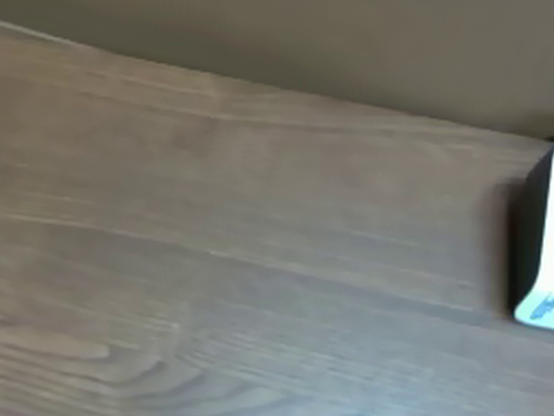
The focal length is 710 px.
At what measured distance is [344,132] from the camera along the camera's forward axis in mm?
613

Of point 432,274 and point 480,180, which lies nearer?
point 432,274

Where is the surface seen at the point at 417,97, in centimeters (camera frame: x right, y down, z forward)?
(11.2, -9.2, 62.0)

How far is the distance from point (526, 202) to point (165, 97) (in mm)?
294

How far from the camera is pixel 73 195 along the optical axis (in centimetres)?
55.3

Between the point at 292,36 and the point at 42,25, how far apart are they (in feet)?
0.75

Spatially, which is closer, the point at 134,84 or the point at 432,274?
the point at 432,274

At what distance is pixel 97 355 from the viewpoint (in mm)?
499

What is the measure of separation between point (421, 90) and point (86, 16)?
28.9 centimetres

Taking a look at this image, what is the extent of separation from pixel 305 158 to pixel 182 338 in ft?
0.59

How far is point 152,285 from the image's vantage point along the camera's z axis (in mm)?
528

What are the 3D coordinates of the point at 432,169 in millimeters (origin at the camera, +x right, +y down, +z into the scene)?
(121, -31, 606)

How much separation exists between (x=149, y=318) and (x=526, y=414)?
268 millimetres

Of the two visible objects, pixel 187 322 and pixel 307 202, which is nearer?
pixel 187 322

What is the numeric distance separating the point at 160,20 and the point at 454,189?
0.27 meters

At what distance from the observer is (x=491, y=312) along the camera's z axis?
55.7cm

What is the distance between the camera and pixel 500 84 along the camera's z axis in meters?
0.59

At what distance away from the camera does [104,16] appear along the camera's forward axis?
0.60 meters

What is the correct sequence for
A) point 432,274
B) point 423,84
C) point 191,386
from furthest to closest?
1. point 423,84
2. point 432,274
3. point 191,386

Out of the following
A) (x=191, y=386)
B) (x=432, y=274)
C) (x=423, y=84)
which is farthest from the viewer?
(x=423, y=84)

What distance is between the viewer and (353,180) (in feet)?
1.94

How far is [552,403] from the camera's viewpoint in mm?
532

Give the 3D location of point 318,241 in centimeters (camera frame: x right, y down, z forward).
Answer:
(2.9, 2.6, 56.3)
